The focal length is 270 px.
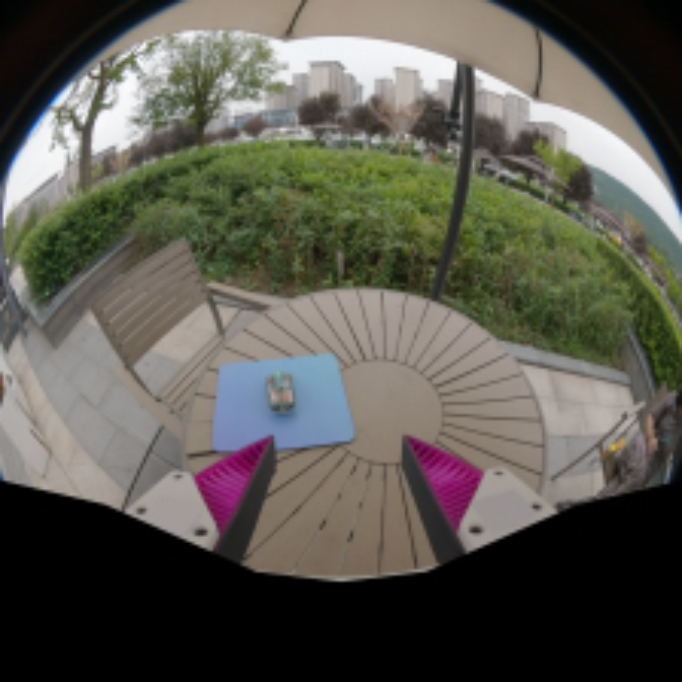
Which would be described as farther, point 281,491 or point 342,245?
point 342,245

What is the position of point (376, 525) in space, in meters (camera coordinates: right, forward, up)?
(0.054, 0.343, -0.292)

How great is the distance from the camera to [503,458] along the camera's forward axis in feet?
1.390

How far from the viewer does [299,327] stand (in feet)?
2.180

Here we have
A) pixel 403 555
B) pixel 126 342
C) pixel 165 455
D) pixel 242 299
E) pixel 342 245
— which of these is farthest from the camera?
pixel 342 245

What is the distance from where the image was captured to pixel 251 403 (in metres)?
0.490

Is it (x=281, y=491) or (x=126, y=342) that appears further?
(x=126, y=342)

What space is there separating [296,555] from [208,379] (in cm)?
39.9

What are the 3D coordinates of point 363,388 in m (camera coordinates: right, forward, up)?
(0.046, 0.542, -0.099)

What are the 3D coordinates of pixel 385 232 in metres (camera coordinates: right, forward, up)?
(0.296, 1.691, 0.726)

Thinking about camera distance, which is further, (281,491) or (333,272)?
(333,272)

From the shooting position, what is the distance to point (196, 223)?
1914mm

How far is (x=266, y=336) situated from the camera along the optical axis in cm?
63.4

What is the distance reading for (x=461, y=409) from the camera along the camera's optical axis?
0.508m

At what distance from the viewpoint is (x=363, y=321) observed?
2.271 ft

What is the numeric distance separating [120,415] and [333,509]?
1.577m

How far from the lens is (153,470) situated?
978 mm

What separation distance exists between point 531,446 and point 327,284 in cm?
176.4

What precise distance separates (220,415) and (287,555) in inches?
11.41

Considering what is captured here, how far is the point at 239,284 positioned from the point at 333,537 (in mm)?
2174

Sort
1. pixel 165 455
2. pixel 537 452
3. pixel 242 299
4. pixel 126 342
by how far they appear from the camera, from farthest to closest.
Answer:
pixel 165 455 > pixel 242 299 > pixel 126 342 > pixel 537 452

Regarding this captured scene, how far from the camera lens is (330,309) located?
2.370ft

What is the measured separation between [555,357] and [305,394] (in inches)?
86.65
